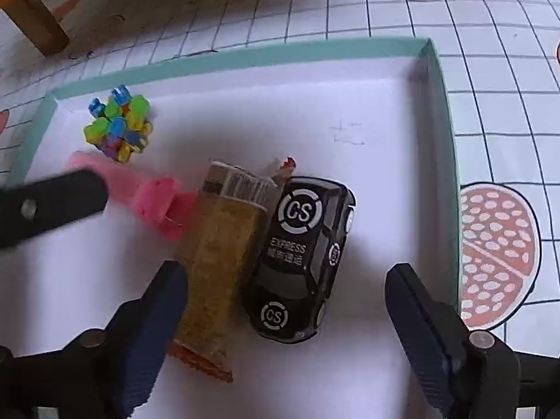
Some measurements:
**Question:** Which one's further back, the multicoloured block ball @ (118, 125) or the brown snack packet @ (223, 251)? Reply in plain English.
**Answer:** Of the multicoloured block ball @ (118, 125) and the brown snack packet @ (223, 251), the camera is farther from the multicoloured block ball.

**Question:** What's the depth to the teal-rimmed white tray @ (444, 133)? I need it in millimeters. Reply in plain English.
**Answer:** The teal-rimmed white tray @ (444, 133) lies at roughly 155 mm from the camera.

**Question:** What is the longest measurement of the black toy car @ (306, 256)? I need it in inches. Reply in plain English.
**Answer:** Taking its longest dimension, the black toy car @ (306, 256) measures about 2.8 in.

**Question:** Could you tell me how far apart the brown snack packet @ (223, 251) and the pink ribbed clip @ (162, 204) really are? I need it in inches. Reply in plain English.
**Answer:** The segment joining the brown snack packet @ (223, 251) and the pink ribbed clip @ (162, 204) has a length of 1.6 in.

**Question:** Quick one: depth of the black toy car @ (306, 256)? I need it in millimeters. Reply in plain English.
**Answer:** In camera coordinates, the black toy car @ (306, 256) has a depth of 138 mm.

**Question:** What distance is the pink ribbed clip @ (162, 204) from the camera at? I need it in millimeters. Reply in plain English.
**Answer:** The pink ribbed clip @ (162, 204) is at a depth of 168 mm.

